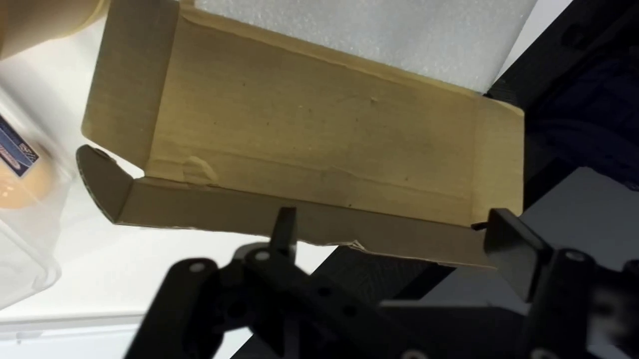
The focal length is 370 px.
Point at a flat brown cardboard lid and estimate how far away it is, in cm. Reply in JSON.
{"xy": [309, 129], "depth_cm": 27.5}
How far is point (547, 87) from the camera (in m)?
1.311
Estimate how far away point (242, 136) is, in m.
0.255
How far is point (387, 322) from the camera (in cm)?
7.8
